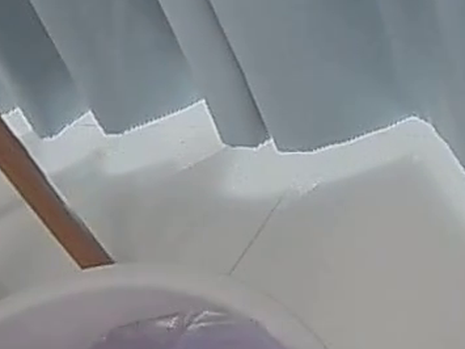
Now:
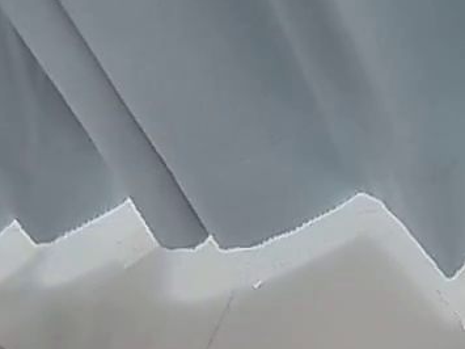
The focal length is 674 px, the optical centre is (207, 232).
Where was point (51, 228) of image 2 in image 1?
[122, 121]
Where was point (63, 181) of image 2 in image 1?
[140, 77]
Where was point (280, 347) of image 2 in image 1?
[322, 243]
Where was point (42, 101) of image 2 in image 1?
[131, 0]
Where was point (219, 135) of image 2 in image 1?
[292, 44]
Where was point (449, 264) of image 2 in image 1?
out of view
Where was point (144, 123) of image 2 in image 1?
[226, 25]
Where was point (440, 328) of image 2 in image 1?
out of view
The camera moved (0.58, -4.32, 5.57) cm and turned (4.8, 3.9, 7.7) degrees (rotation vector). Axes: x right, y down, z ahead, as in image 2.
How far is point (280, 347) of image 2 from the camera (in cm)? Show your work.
Match in image 1: (322, 243)
Lens distortion: small
Without the rotation = (322, 243) rotated by (-4.8, -3.9, -7.7) degrees = (280, 287)
Shift in y = 287 - 347 = -60 px
Pixels from centre = 287 - 232 = 55 px
Depth = (focal length * move down - pixels from centre * move ahead) / shift = (674 * (-4.32) - 55 * 5.57) / (-60) = (-2911.68 - 306.35) / (-60) = -3218.03 / (-60) = 53.6 cm
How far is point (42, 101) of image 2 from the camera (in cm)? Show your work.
Match in image 1: (131, 0)
Lens distortion: too large to triangulate
Estimated depth ≈ 64.6 cm
